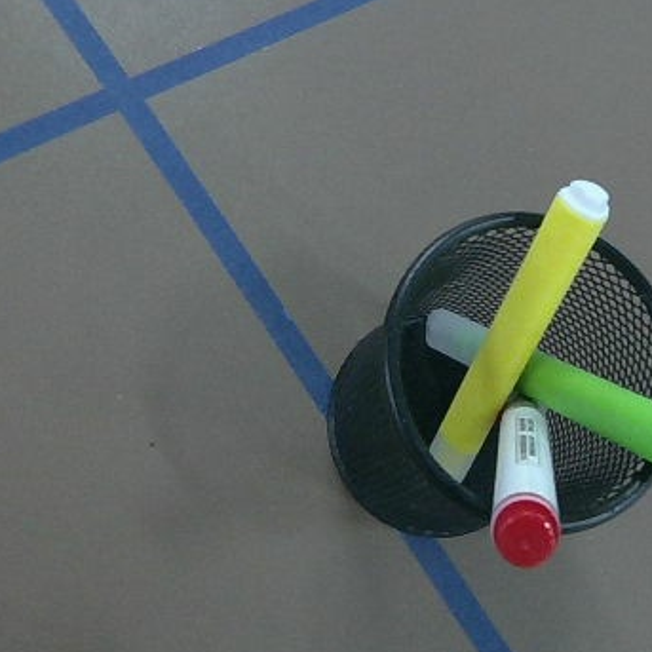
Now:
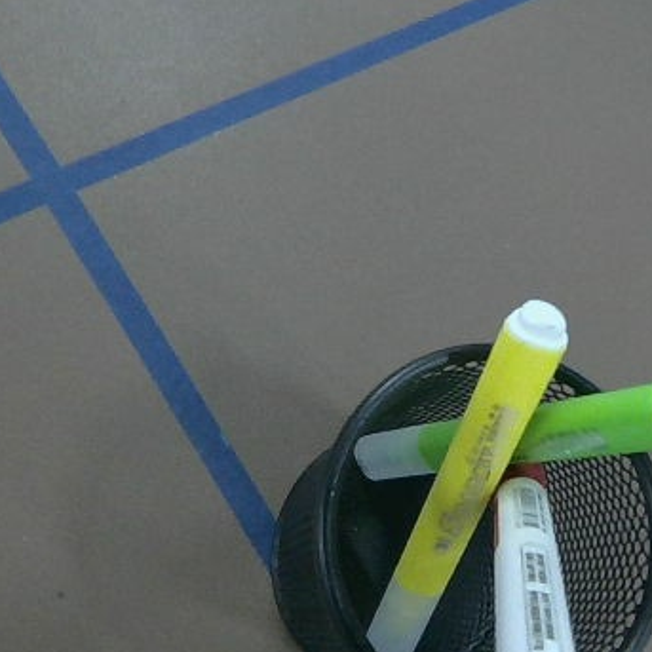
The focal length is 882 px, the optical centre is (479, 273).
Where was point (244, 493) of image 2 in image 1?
[306, 361]
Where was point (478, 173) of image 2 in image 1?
[501, 84]
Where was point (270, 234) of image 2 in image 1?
[318, 138]
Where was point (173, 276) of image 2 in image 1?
[234, 174]
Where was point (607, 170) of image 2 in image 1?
[619, 80]
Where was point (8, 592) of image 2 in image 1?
[108, 441]
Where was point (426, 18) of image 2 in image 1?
out of view
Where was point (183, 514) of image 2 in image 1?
[255, 378]
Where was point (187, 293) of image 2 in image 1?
[247, 189]
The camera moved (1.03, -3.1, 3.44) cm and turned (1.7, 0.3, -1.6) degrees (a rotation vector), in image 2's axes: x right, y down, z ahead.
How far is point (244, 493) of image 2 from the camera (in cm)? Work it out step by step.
Match in image 1: (306, 361)
Lens distortion: small
Corrected for the turn = (306, 361) rotated by (-1.7, -0.3, 1.6) degrees = (298, 383)
Shift in y = 383 - 493 = -110 px
Pixels from centre = 383 - 273 = 110 px
Depth = (focal length * move down - pixels from centre * move ahead) / shift = (882 * (-3.1) - 110 * 3.44) / (-110) = (-2734.2 - 378.4) / (-110) = -3112.6 / (-110) = 28.3 cm
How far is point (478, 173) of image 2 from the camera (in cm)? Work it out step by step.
Match in image 1: (501, 84)
Lens distortion: small
Corrected for the turn = (501, 84) rotated by (-1.7, -0.3, 1.6) degrees = (501, 112)
Shift in y = 112 - 173 = -61 px
Pixels from centre = 112 - 273 = -161 px
Depth = (focal length * move down - pixels from centre * move ahead) / shift = (882 * (-3.1) - (-161) * 3.44) / (-61) = (-2734.2 - (-553.84)) / (-61) = -2180.36 / (-61) = 35.7 cm
